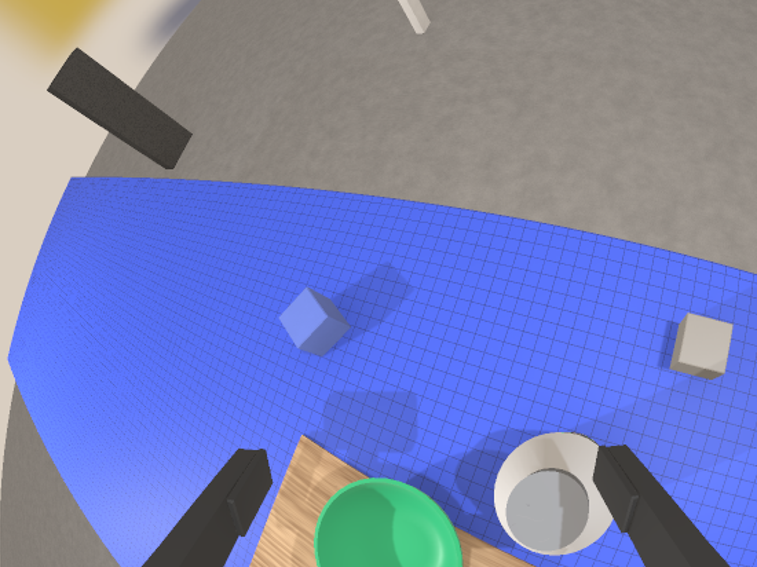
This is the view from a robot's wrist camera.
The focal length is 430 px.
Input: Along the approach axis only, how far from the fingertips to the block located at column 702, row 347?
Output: 11.2cm
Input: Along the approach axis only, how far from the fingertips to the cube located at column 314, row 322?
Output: 21.3cm
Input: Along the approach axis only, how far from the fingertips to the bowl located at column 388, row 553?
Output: 13.2cm
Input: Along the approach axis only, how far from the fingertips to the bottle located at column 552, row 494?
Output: 2.0cm
